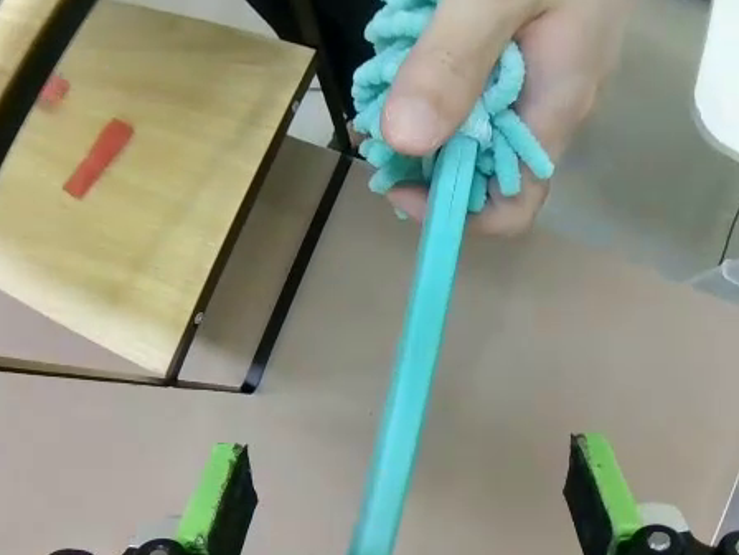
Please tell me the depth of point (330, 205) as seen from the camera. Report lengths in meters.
0.469m
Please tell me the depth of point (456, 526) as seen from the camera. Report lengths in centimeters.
41.9cm
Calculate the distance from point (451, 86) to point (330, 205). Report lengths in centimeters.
33.3cm
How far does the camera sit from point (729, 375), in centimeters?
42.2cm
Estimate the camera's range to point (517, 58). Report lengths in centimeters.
15.8cm
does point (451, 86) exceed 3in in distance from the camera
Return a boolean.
true
